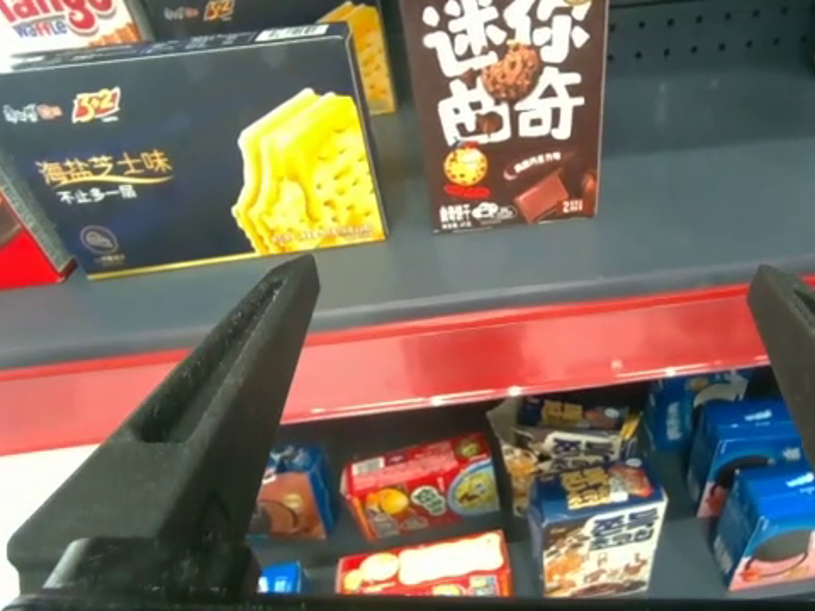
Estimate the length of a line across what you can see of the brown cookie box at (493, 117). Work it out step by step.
Real size ≈ 8.8 cm
Endpoints: (418, 117), (601, 117)
Size in pixels = 601 − 418 = 183 px
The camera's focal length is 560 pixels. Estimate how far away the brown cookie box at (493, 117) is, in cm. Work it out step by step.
Distance = focal length × real size / size in pixels = 560 × 8.8 / 183 = 26.9 cm
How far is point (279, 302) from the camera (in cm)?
10.6
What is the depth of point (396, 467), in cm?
57.5
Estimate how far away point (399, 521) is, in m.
0.598
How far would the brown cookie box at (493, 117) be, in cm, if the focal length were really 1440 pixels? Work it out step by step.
Distance = focal length × real size / size in pixels = 1440 × 8.8 / 183 = 69.2 cm
